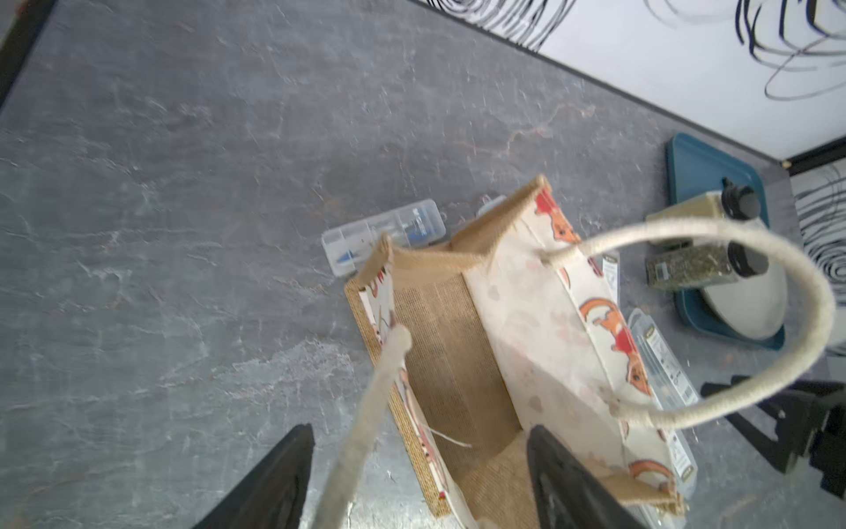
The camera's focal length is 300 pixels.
Relative to the gripper, how far over to the left or right is the canvas bag seen at <524, 355> (cm)? Right by 9.6 centimeters
would 8.6 centimeters of forward travel leave the gripper short of the canvas bag seen at <524, 355> Yes
